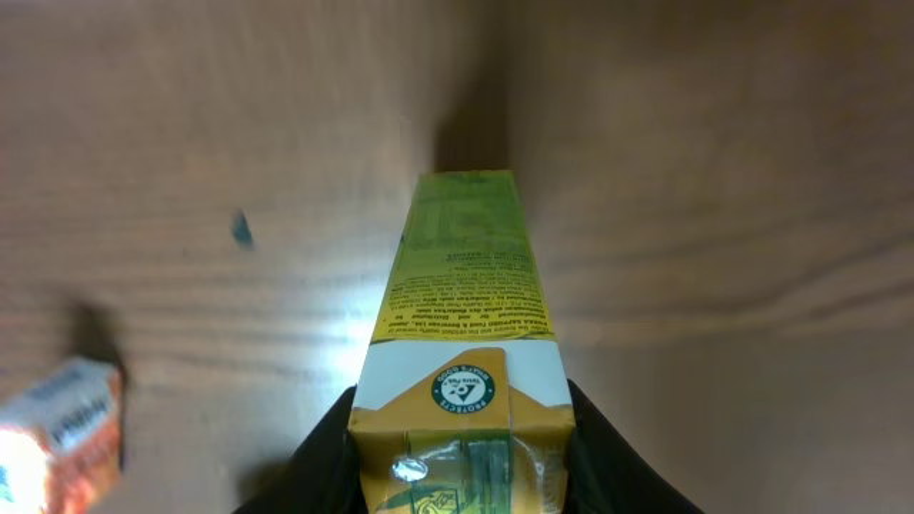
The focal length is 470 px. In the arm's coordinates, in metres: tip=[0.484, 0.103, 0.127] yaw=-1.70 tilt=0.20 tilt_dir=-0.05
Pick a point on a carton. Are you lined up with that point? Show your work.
Carton: at (461, 420)
Spot straight below the gripper: (451, 424)
Gap right in the picture ≈ 0.002 m
Gap up in the picture ≈ 0.013 m
Picture right, in the arm's axes = (cos(yaw), sin(yaw)) = (cos(-1.70), sin(-1.70)) = (-0.129, -0.992)
Picture up, in the arm's axes = (-sin(yaw), cos(yaw)) = (0.992, -0.129)
Move = gap right × picture right + gap up × picture up = 0.002 × (-0.129, -0.992) + 0.013 × (0.992, -0.129) = (0.013, -0.004) m
New position = tip + move = (0.484, 0.103) + (0.013, -0.004) = (0.497, 0.099) m
Length of the move = √(0.013² + (-0.004)²) = 0.014 m
Lined up (within 0.02 m)? 0.014 < 0.02, so yes
